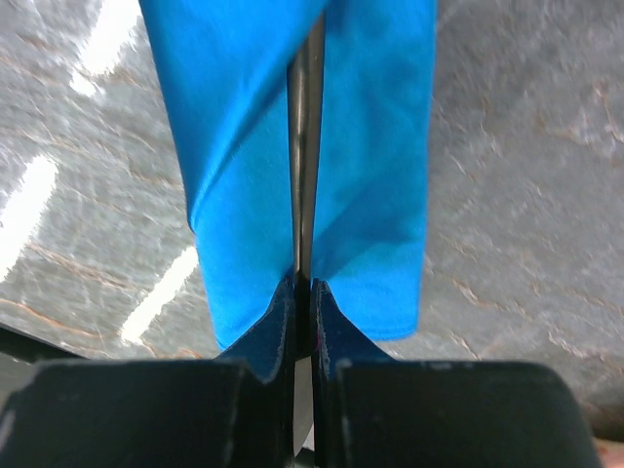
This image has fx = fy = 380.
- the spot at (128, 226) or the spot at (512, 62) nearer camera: the spot at (512, 62)
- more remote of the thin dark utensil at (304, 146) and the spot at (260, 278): the spot at (260, 278)
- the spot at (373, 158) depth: 138 millimetres
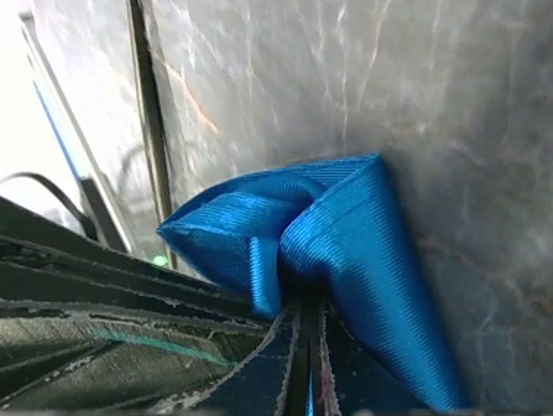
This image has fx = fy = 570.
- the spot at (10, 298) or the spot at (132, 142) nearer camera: the spot at (10, 298)
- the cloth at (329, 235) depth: 113 millimetres
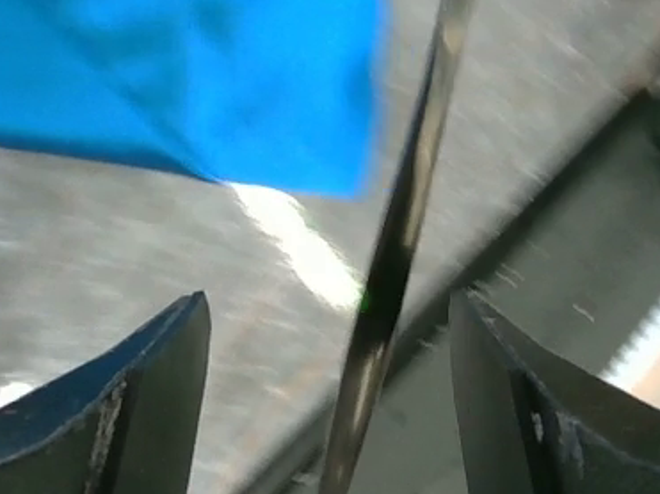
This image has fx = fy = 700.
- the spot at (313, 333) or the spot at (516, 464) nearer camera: the spot at (516, 464)
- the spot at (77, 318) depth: 274 millimetres
